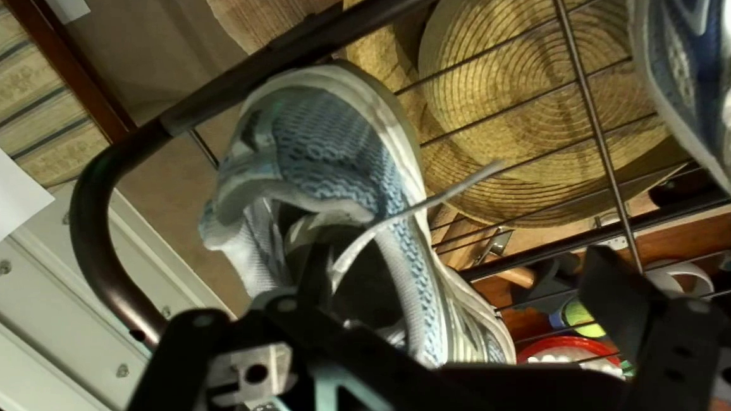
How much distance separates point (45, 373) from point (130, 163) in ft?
4.24

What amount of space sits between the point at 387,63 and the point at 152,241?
5.178ft

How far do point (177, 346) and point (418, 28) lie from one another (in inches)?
12.62

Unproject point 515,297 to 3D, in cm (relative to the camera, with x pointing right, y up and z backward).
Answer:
(20.8, -12.8, -64.4)

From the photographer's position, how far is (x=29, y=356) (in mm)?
1181

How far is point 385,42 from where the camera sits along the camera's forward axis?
0.35m

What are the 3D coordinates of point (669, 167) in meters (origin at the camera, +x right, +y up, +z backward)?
(0.233, 0.029, -0.356)

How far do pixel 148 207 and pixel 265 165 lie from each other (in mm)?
1715

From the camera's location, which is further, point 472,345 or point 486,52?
point 486,52

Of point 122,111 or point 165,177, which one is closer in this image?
point 122,111

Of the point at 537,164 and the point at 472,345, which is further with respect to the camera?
the point at 537,164

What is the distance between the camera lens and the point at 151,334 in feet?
0.63

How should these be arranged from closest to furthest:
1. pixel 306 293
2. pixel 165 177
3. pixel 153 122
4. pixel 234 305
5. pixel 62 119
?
pixel 306 293 < pixel 153 122 < pixel 62 119 < pixel 165 177 < pixel 234 305

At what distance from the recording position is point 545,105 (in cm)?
27.8

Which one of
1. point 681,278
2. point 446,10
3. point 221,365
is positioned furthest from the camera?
point 681,278

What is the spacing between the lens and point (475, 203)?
0.38 m

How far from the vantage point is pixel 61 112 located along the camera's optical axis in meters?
1.03

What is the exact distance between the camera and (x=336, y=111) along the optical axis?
18.1 centimetres

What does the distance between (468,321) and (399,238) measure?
73 mm

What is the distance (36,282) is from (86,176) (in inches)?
53.46

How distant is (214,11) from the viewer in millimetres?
524

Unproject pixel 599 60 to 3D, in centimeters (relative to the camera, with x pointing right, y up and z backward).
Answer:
(12.9, 8.0, -25.8)

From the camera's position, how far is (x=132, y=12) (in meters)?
1.35
